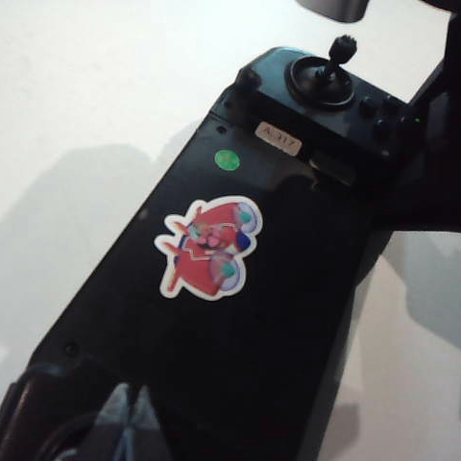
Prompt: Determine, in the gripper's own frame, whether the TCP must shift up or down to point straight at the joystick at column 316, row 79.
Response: up

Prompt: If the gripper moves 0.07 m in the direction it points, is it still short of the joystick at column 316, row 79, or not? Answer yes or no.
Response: yes

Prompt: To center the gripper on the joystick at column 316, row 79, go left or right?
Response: right

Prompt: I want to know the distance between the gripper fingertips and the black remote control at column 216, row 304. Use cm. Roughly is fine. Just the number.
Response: 5

